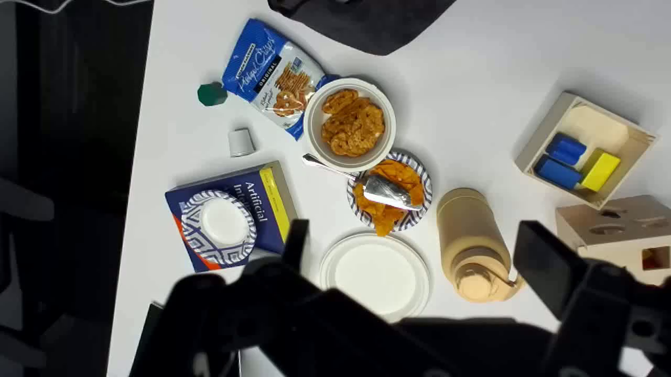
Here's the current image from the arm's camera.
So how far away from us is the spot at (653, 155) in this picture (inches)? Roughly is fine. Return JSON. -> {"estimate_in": 24}
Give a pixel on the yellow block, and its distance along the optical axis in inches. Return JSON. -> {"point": [600, 169], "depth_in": 24}
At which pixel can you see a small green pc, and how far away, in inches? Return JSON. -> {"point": [212, 93], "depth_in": 27}
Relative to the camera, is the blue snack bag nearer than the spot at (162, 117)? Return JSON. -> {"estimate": true}
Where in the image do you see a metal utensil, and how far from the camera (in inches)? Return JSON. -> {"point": [387, 193], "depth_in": 27}
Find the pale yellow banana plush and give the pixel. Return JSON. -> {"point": null}
